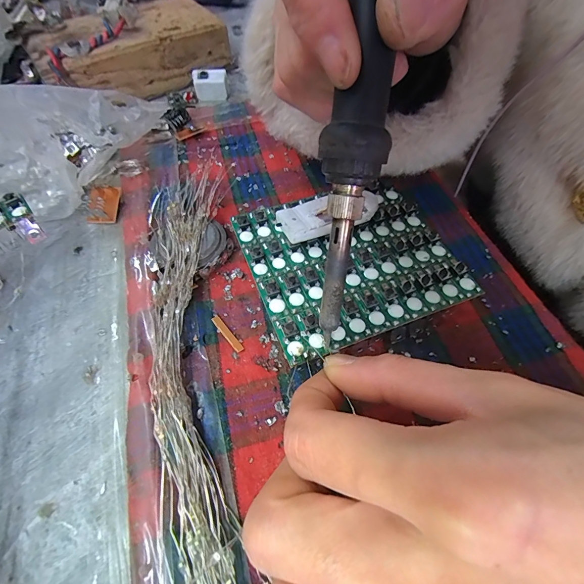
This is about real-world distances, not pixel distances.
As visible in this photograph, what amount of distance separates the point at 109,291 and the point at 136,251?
25mm

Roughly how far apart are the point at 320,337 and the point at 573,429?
0.09 meters

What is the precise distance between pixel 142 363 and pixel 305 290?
78mm

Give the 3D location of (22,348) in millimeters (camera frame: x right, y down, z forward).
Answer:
(-126, 26, 160)

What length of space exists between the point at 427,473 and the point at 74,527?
12.7 centimetres

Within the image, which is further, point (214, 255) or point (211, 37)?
point (211, 37)

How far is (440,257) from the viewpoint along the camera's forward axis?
0.17 meters

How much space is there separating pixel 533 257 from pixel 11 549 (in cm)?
26.0

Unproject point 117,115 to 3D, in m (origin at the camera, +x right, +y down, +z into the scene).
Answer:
(-0.107, -0.109, 0.212)

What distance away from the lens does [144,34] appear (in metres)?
0.27

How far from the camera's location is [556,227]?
0.17 meters

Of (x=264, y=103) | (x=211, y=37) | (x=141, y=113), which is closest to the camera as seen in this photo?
(x=264, y=103)

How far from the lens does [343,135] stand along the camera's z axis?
106 millimetres

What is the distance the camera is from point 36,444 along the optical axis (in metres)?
0.14

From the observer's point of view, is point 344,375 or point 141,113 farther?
point 141,113

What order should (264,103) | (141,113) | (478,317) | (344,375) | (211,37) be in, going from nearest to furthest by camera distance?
(344,375), (478,317), (264,103), (141,113), (211,37)

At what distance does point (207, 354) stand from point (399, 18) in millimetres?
136

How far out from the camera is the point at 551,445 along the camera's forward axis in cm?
6.6

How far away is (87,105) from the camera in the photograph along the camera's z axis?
20.4 centimetres

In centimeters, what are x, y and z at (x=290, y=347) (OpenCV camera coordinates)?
(-0.1, 2.3, 14.2)

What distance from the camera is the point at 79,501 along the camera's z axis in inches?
4.97

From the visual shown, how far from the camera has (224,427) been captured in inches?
5.41
